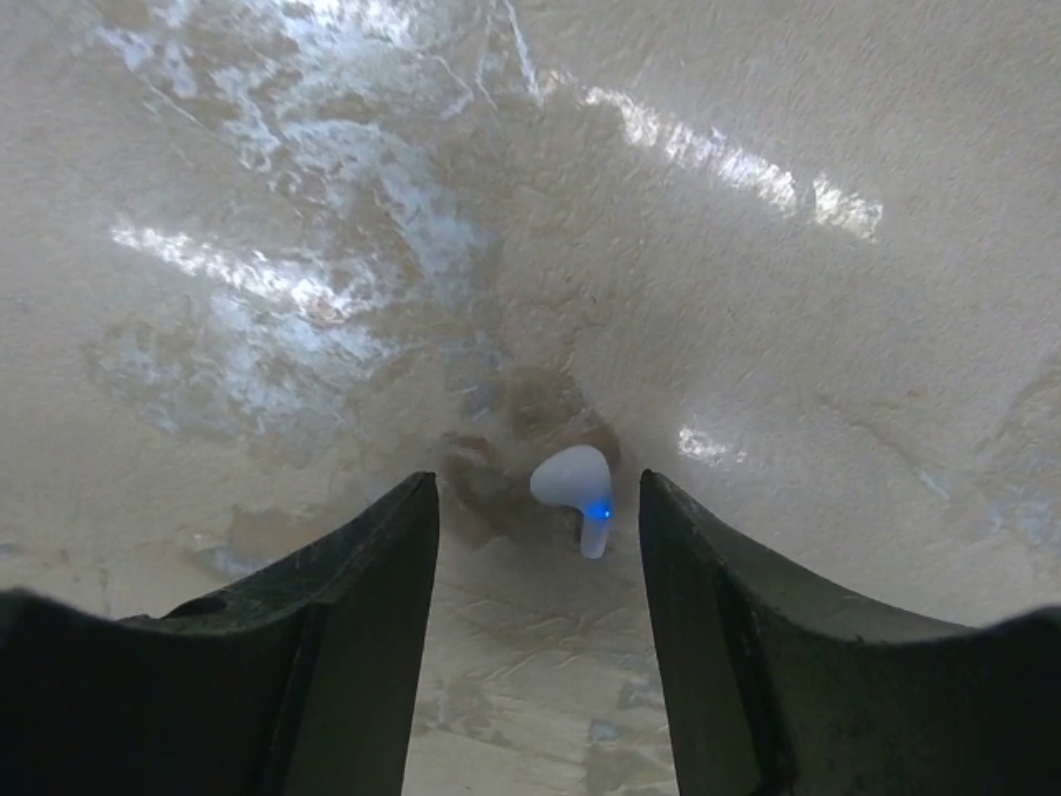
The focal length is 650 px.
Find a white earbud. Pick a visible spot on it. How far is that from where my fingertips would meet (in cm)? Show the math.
Where the fingertips would meet: at (537, 486), depth ≈ 14.9 cm
White earbud: at (572, 480), depth ≈ 15.9 cm
Forward = object depth - fingertip depth = 15.9 - 14.9 = 1.0 cm
Right of the fingertips ≈ 0.8 cm
Down from the fingertips ≈ 0.0 cm
Straight-line distance = √(forward² + right² + down²) = √(1.0² + 0.8² + 0.0²) = 1.3 cm
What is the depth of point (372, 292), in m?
0.144
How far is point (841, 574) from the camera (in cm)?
16.8
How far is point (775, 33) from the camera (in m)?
0.125
